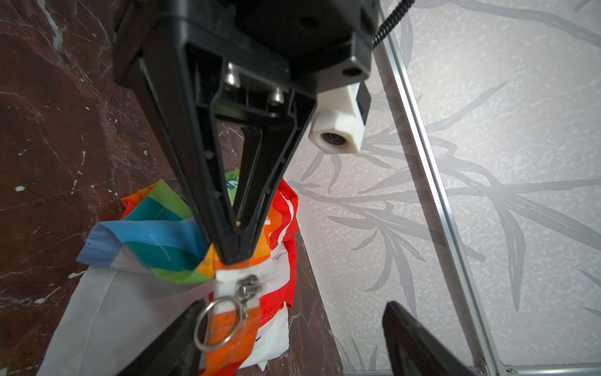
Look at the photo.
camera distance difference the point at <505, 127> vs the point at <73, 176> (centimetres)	30.9
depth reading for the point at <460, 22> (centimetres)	51.3
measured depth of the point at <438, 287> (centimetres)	57.8
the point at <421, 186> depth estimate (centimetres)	57.2
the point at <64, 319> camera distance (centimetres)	16.1
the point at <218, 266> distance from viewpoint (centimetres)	8.9
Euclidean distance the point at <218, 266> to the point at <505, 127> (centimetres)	70.1
